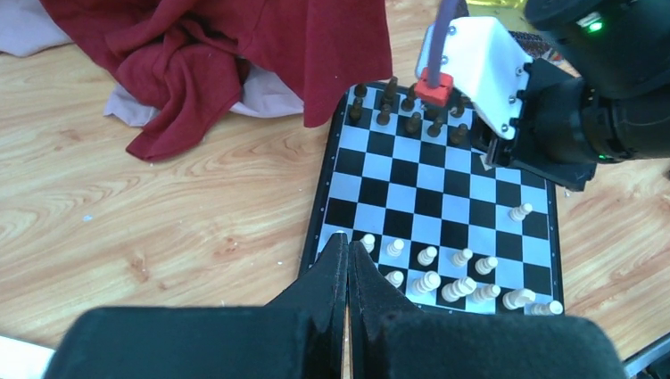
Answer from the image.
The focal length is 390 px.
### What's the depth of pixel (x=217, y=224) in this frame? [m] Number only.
0.413

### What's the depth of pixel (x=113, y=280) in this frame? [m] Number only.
0.379

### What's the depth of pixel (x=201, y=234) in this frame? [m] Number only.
0.407

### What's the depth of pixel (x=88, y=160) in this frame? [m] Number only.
0.430

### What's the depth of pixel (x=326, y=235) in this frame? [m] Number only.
0.402

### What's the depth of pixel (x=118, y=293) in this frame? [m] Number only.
0.375

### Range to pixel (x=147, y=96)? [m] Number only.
0.410

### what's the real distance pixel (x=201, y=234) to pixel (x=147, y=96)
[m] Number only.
0.155

